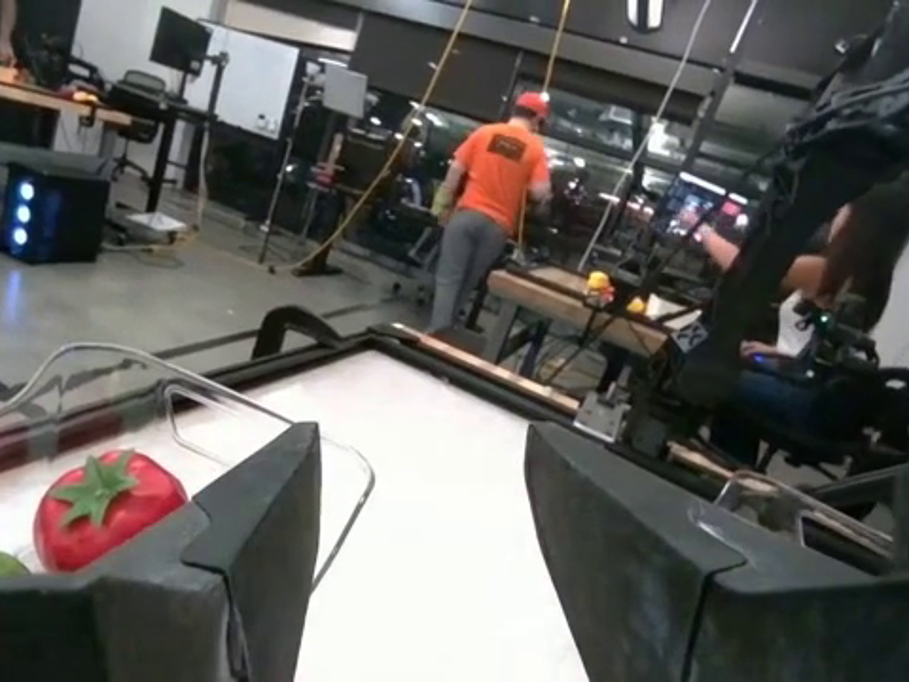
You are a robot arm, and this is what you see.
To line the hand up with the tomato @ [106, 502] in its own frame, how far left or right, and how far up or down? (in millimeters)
Left 129mm and down 105mm
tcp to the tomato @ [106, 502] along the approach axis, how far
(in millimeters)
139mm
